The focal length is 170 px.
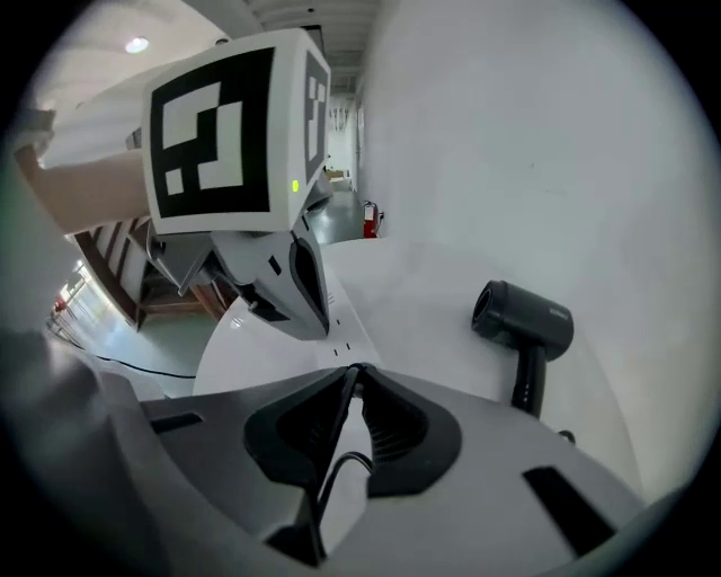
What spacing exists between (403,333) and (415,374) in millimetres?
53

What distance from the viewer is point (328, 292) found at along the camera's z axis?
21.5 cm

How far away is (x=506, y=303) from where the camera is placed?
14.5 centimetres

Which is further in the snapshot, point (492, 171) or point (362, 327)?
point (492, 171)

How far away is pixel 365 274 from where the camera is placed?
291mm

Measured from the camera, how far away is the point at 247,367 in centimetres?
16.8

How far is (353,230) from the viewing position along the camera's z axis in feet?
8.835

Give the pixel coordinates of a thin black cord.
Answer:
(350,455)

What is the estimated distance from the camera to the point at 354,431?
12.4 centimetres

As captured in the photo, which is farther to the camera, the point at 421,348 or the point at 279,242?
the point at 421,348

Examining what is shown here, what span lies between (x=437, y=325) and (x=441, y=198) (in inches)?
23.81

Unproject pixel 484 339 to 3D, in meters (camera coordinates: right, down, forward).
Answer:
(0.157, 0.068, 0.181)

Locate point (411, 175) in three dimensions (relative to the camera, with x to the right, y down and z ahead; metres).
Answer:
(0.288, -0.620, 0.834)

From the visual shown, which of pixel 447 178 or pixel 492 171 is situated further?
pixel 447 178

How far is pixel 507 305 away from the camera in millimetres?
144

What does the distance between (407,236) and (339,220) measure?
232.1 cm

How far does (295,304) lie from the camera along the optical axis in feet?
0.397

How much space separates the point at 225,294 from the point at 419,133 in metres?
1.446
